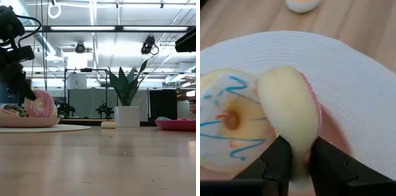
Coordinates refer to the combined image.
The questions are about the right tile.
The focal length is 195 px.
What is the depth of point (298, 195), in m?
0.161
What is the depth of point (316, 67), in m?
0.222
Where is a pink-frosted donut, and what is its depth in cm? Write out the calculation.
Location: (290, 114)
Opposite edges: (276, 132), (321, 116)
Size in pixels = sqrt((321 - 276)**2 + (132 - 116)**2) = 48 px
Real size ~ 2.3 cm
Distance = focal length * real size / size in pixels = 195 * 2.3 / 48 = 9.3 cm
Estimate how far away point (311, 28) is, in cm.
25.3
